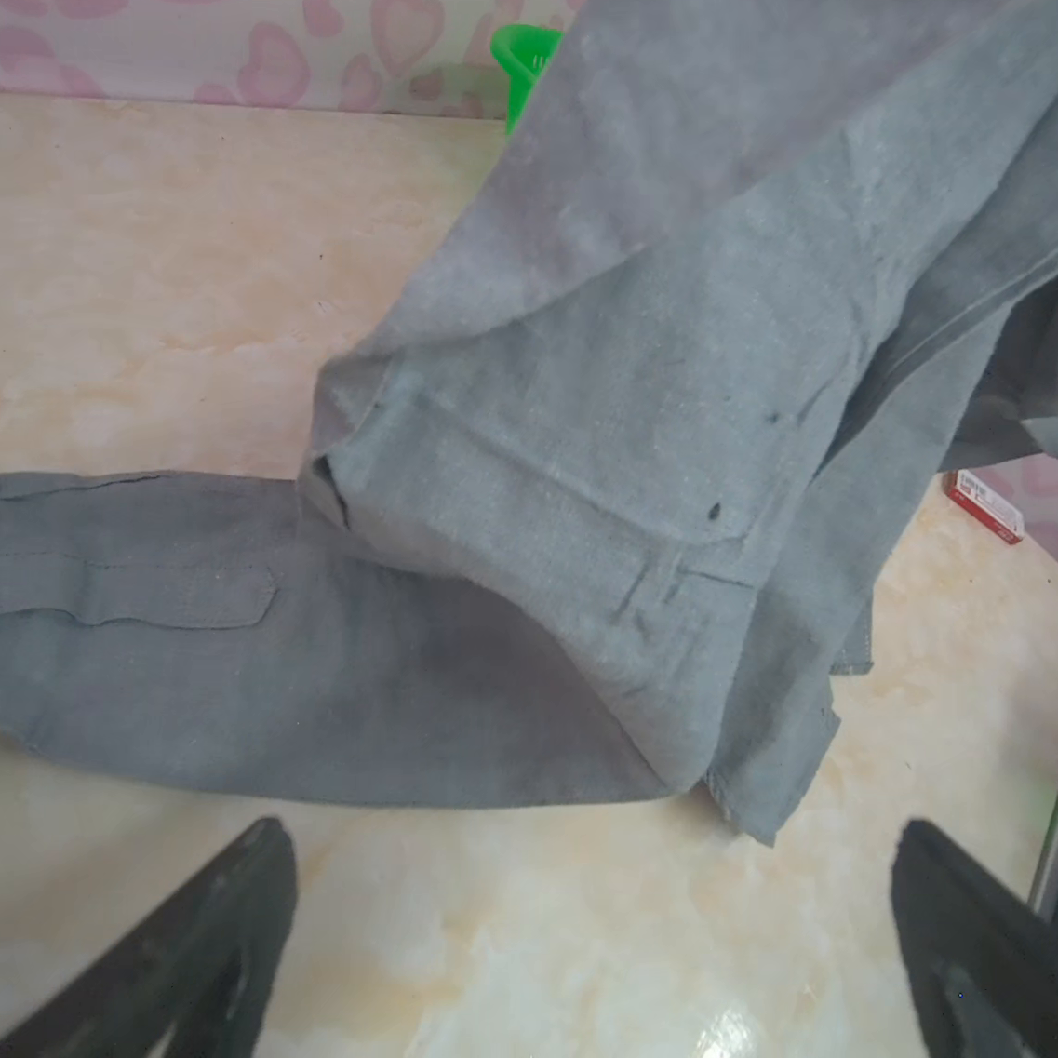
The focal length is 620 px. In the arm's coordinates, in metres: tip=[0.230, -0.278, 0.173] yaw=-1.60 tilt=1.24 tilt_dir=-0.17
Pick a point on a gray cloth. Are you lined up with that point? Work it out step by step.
Gray cloth: pixel (743, 303)
Where the gripper would land if lowered vertically: (390, 1002)
Gap right in the picture ≈ 0.023 m
Gap up in the picture ≈ 0.098 m
Picture right, in the arm's axes = (cos(yaw), sin(yaw)) = (cos(-1.60), sin(-1.60)) = (-0.029, -1.000)
Picture up, in the arm's axes = (-sin(yaw), cos(yaw)) = (1.000, -0.029)
Move = gap right × picture right + gap up × picture up = 0.023 × (-0.029, -1.000) + 0.098 × (1.000, -0.029) = (0.097, -0.026) m
Goal = tip + move = (0.230, -0.278) + (0.097, -0.026) = (0.327, -0.304) m
Distance to move = √(0.097² + (-0.026)²) = 0.100 m
Lined up (within 0.02 m)? 0.100 ≥ 0.02, so no
